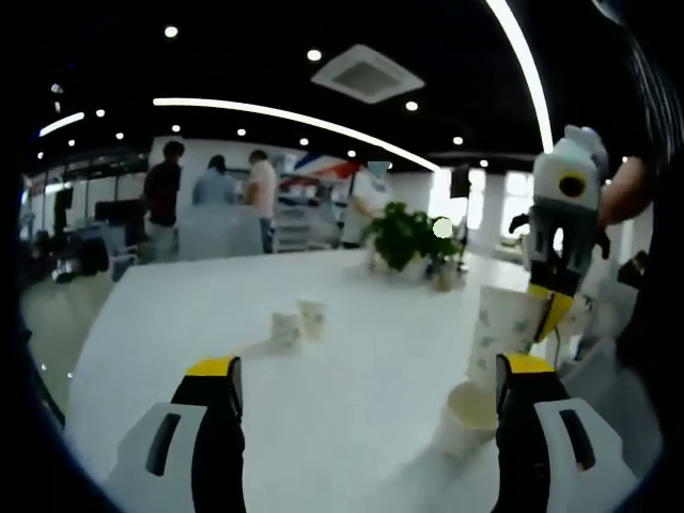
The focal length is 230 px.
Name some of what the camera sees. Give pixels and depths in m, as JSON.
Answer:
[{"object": "potted plant", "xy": [406, 237], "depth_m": 0.786}, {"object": "patterned paper cup", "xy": [504, 331], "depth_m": 0.148}, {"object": "white table", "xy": [353, 428], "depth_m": 0.240}]

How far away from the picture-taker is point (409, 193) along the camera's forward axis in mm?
6160

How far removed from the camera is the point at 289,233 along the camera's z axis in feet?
8.191

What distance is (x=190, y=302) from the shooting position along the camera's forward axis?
0.488m

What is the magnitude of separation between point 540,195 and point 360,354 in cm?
39.0

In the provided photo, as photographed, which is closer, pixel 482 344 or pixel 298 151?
pixel 482 344

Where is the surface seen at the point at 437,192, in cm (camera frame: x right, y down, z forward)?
(196.6, -182.0, 561.1)

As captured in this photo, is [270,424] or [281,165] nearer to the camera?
[270,424]

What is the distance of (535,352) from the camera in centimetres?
40.8

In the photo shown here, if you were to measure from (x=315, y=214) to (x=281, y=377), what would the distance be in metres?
2.480

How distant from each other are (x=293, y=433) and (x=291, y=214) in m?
2.512

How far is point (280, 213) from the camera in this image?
2455 millimetres

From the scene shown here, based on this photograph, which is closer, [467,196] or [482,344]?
[482,344]

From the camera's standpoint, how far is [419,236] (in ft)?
2.623

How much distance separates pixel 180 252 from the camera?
0.811 metres

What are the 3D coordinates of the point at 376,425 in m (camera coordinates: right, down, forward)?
(0.018, 0.219, 0.246)

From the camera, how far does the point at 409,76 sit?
1748mm

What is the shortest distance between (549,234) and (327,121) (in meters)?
4.318
